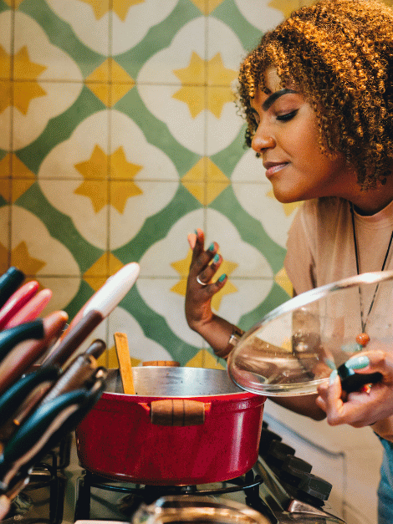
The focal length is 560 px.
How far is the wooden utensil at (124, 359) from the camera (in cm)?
85.0
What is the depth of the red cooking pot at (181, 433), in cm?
71.3
